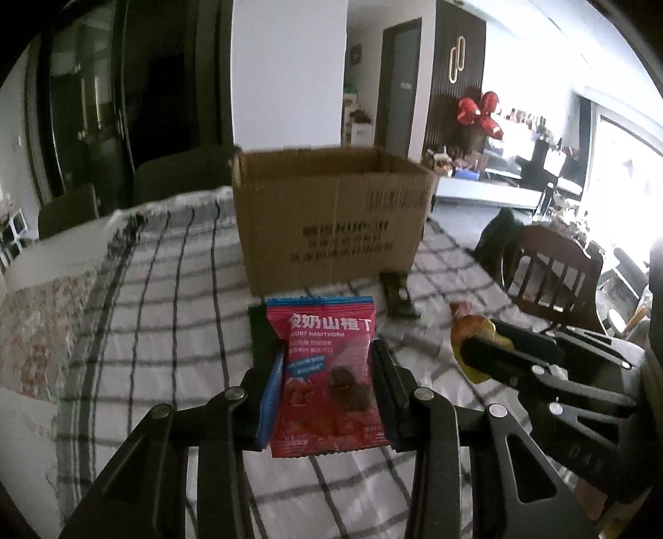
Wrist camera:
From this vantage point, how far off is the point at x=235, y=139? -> 1.14 m.
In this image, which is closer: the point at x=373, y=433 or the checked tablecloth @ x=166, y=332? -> The point at x=373, y=433.
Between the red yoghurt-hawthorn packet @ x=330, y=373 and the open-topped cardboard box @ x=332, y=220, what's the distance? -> 0.19 m.
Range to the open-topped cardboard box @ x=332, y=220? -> 0.27 m.
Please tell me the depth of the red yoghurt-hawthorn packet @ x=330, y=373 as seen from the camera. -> 0.11 m.
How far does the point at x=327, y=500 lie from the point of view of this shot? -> 0.15 m.
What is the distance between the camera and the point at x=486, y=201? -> 2.27 m.
